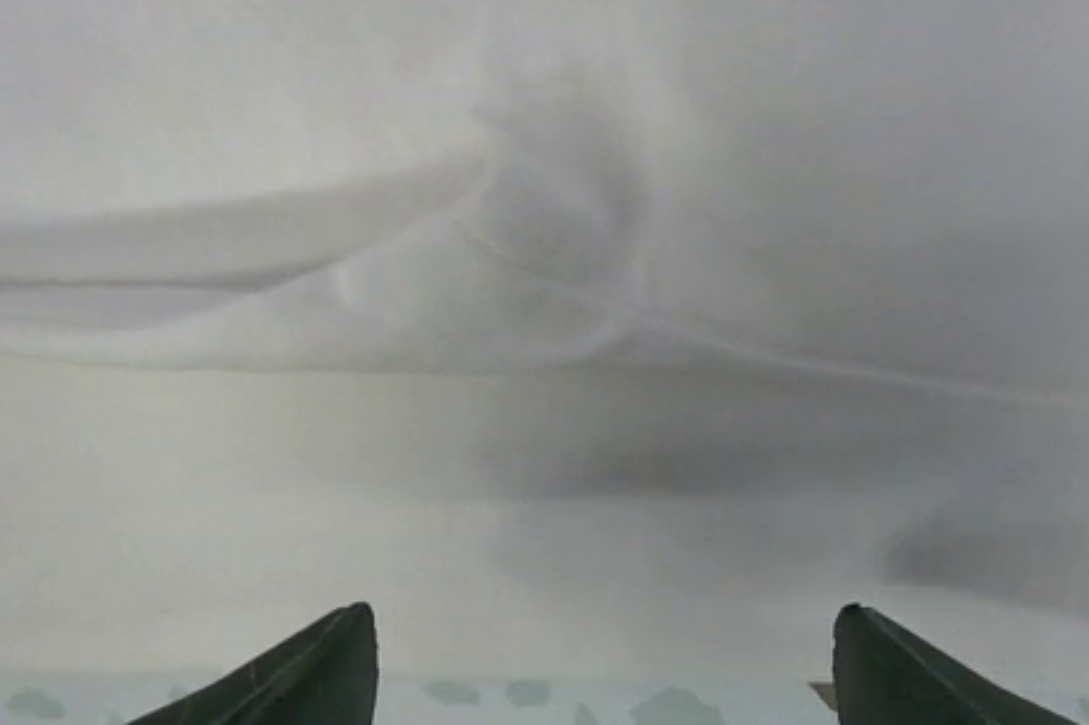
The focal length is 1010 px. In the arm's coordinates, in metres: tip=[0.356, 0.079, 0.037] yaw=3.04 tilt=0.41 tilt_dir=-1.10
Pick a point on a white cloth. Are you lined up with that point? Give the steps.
White cloth: pixel (1015, 180)
Spot straight below the gripper: (639, 537)
Error right in the picture: about 0.048 m
Error up in the picture: about 0.063 m
Picture right, in the arm's axes = (cos(yaw), sin(yaw)) = (cos(3.04), sin(3.04)) = (-0.995, 0.101)
Picture up, in the arm's axes = (-sin(yaw), cos(yaw)) = (-0.101, -0.995)
Move = error right * picture right + error up * picture up = 0.048 * (-0.995, 0.101) + 0.063 * (-0.101, -0.995) = (-0.054, -0.058) m
Goal = tip + move = (0.356, 0.079) + (-0.054, -0.058) = (0.302, 0.021) m
Length of the move = sqrt((-0.054)^2 + (-0.058)^2) = 0.079 m
Lined up (within 0.02 m)? 0.079 >= 0.02, so no
